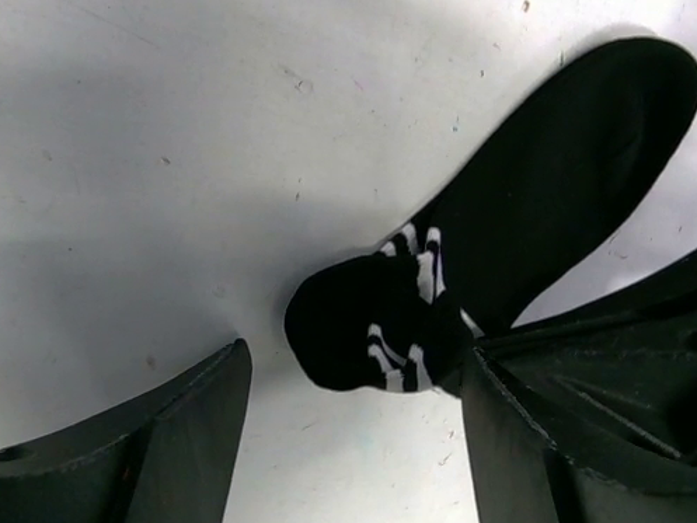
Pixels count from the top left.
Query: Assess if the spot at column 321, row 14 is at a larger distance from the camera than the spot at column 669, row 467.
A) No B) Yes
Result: B
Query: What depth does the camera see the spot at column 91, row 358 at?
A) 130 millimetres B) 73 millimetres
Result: A
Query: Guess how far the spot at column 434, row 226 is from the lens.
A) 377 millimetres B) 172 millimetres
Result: B
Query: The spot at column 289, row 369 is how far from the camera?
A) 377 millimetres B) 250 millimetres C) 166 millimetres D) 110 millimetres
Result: C
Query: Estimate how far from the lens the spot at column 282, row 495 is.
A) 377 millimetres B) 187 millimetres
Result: B
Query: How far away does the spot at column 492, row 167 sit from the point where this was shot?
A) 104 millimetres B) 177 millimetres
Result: B
